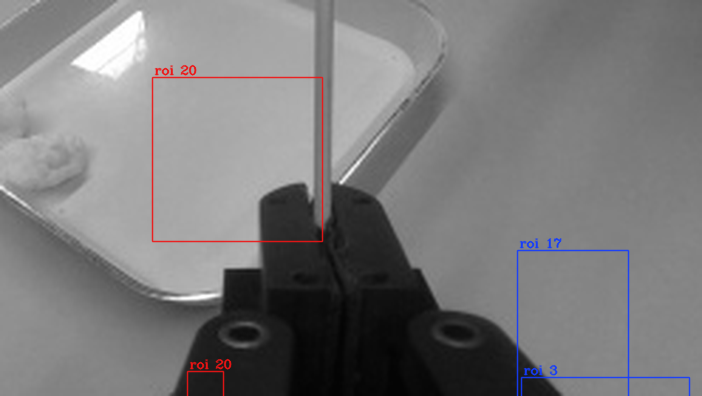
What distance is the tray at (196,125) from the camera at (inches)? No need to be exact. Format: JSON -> {"estimate_in": 9}
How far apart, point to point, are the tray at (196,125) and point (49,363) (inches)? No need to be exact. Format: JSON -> {"estimate_in": 4}
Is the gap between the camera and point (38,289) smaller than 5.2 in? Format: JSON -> {"estimate": false}
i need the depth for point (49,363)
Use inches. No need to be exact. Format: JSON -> {"estimate_in": 6}
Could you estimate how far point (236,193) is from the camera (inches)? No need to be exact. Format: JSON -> {"estimate_in": 8}
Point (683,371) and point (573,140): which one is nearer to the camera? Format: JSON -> {"estimate": "point (683,371)"}
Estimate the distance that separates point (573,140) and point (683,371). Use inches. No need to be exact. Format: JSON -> {"estimate_in": 3}
